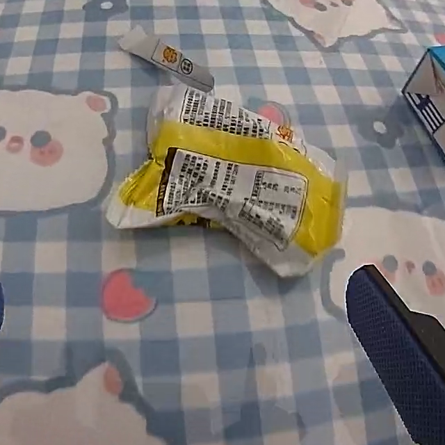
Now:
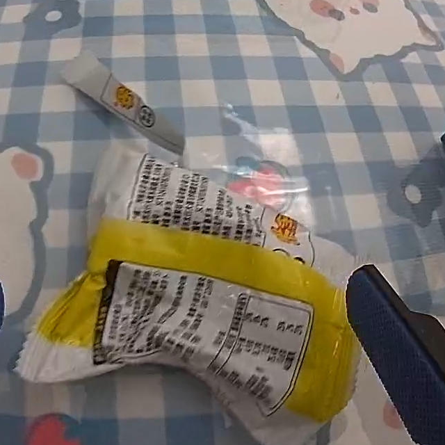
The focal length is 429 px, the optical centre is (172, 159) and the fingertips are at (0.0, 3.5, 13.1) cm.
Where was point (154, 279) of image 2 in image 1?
[198, 163]
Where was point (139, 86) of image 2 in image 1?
[178, 50]
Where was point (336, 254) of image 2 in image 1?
[321, 154]
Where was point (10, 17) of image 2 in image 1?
[71, 5]
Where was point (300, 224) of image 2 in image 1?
[295, 133]
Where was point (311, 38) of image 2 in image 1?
[300, 23]
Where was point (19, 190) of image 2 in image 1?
[93, 119]
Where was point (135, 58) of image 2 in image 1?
[172, 35]
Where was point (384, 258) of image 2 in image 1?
[359, 166]
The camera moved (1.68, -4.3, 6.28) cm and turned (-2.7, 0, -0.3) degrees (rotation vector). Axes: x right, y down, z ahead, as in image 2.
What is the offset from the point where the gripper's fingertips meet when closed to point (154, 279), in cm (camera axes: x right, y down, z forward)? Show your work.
Match in image 1: (198, 163)
Lens distortion: small
Without the rotation = (198, 163) rotated by (2.7, 0, 0.3) degrees = (198, 143)
Shift in y = 143 - 279 = -136 px
Pixels from centre = 143 - 159 = -16 px
Depth = (focal length * move down - pixels from centre * move ahead) / shift = (429 * (-4.3) - (-16) * 6.28) / (-136) = (-1844.7 - (-100.48)) / (-136) = -1744.22 / (-136) = 12.8 cm
Right of the camera = (x - centre x) * depth / focal length = (154 - 172) * 12.8 / 429 = -0.5 cm
Down from the camera = (y - centre y) * depth / focal length = (279 - 159) * 12.8 / 429 = 3.6 cm
Offset = (right, down, depth) - fingertips = (-0.5, 3.6, 12.8) - (0.0, 3.5, 13.1) = (-0.5, 0.1, -0.3) cm
Would the fingertips close on that exact spot? yes
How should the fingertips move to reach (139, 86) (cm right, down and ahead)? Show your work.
Match in image 1: (178, 50)
Lens distortion: small
Without the rotation = (178, 50) rotated by (2.7, 0, 0.3) degrees = (179, 28)
Shift in y = 28 - 86 = -58 px
Pixels from centre = 28 - 159 = -131 px
Depth = (focal length * move down - pixels from centre * move ahead) / shift = (429 * (-4.3) - (-131) * 6.28) / (-58) = (-1844.7 - (-822.68)) / (-58) = -1022.02 / (-58) = 17.6 cm
Right of the camera = (x - centre x) * depth / focal length = (139 - 172) * 17.6 / 429 = -1.4 cm
Down from the camera = (y - centre y) * depth / focal length = (86 - 159) * 17.6 / 429 = -3.0 cm
Offset = (right, down, depth) - fingertips = (-1.4, -3.0, 17.6) - (0.0, 3.5, 13.1) = (-1.4, -6.5, 4.5) cm
Would the fingertips close on that exact spot? no
